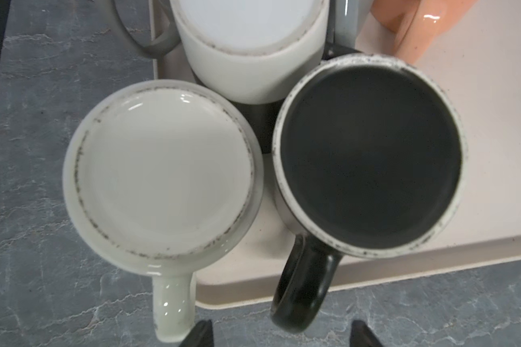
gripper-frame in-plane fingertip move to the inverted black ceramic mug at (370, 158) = Right 3.7 cm; up 4.6 cm
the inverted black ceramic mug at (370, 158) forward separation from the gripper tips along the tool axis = 3.9 cm
